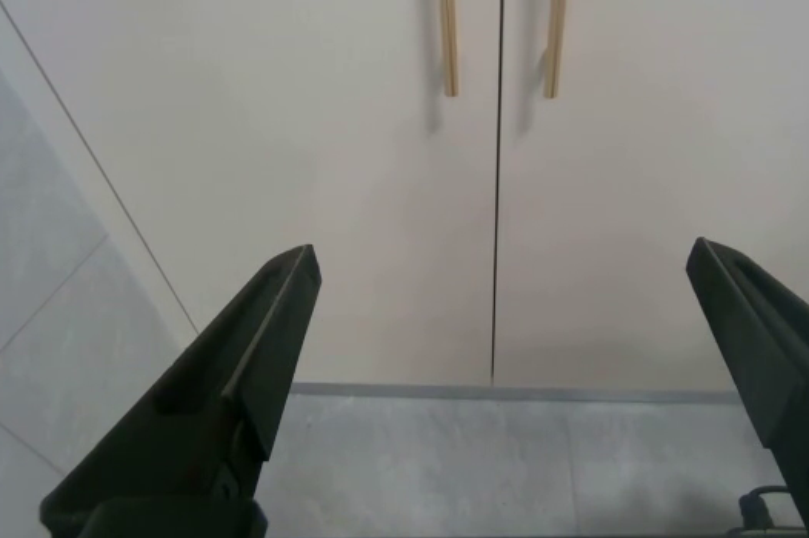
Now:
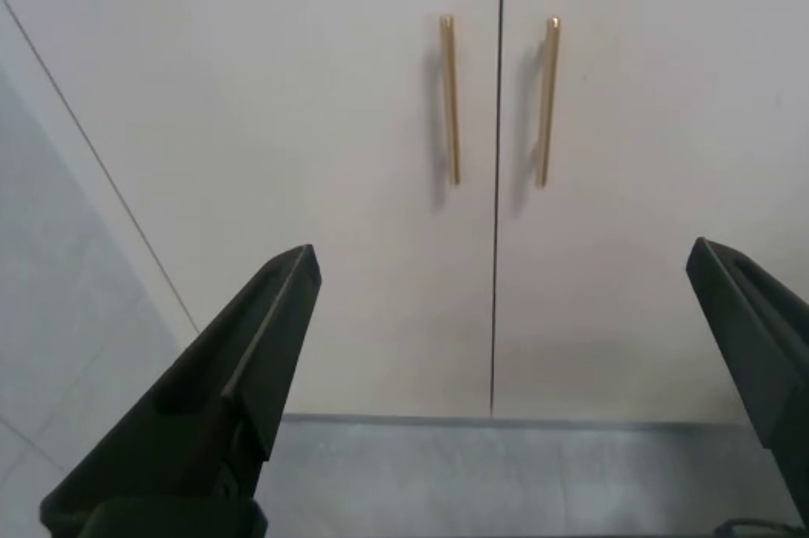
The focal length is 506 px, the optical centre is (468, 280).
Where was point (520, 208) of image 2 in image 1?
[526, 131]
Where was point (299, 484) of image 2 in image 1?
[285, 459]
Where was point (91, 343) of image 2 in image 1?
[45, 290]
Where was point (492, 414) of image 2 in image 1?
[493, 383]
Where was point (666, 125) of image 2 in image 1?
[694, 24]
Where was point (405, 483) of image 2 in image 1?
[400, 457]
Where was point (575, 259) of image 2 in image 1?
[587, 194]
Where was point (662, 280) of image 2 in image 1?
[682, 220]
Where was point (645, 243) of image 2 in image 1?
[665, 175]
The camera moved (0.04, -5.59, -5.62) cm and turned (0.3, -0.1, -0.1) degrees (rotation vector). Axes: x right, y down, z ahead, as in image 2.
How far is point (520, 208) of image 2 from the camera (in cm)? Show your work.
Match in image 1: (526, 131)
Lens distortion: small
With the camera's turn undone = (526, 131) rotated by (-0.3, 0.1, 0.1) degrees = (527, 134)
Disparity in y = 134 − 208 = -74 px
Pixels from centre = 134 − 280 = -146 px
Depth = (focal length × move down − pixels from centre × move ahead) / disparity = (506 × (-5.59) − (-146) × (-5.62)) / (-74) = (-2828.54 − 820.52) / (-74) = -3649.06 / (-74) = 49.3 cm
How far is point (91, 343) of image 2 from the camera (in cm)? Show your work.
Match in image 1: (45, 290)
Lens distortion: small
With the camera's turn undone = (45, 290) rotated by (-0.3, 0.1, 0.1) degrees = (46, 292)
Disparity in y = 292 − 343 = -51 px
Pixels from centre = 292 − 280 = 12 px
Depth = (focal length × move down − pixels from centre × move ahead) / disparity = (506 × (-5.59) − 12 × (-5.62)) / (-51) = (-2828.54 − (-67.44)) / (-51) = -2761.1 / (-51) = 54.1 cm
